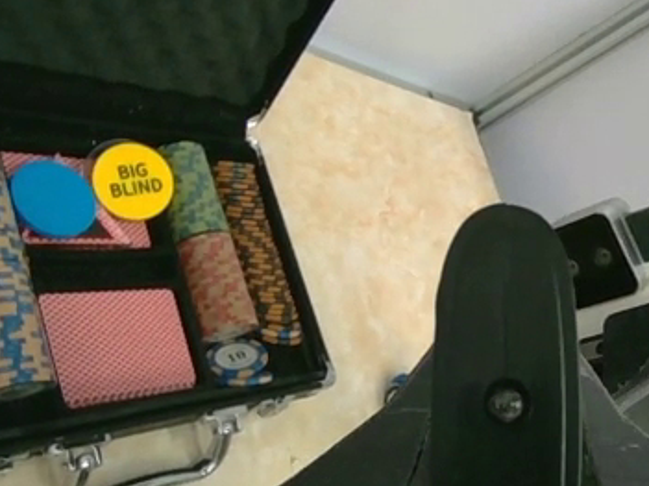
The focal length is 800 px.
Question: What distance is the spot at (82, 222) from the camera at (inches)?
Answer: Maybe 20.9 in.

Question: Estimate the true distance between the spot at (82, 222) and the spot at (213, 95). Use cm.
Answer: Looks like 15.2 cm.

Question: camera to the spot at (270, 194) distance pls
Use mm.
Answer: Looks like 639 mm.

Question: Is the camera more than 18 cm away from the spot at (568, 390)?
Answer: no

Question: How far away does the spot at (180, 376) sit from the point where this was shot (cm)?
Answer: The spot at (180, 376) sits about 52.9 cm away.

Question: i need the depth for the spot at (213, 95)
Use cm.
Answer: Estimated at 62.7 cm.

